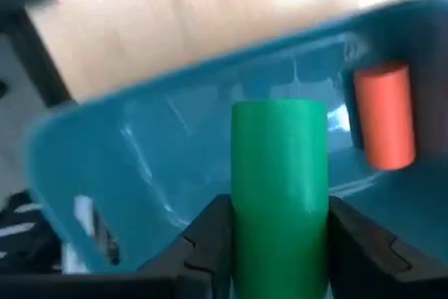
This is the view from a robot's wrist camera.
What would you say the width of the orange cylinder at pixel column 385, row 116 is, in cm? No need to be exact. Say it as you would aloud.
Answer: three centimetres
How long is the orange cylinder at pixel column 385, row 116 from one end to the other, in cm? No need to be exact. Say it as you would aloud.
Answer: seven centimetres
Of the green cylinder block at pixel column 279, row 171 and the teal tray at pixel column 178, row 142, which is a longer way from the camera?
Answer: the teal tray
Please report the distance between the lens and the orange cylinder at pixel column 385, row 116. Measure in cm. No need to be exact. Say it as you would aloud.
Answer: twenty centimetres
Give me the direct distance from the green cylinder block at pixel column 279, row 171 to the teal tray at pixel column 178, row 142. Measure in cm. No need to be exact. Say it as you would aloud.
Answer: sixteen centimetres
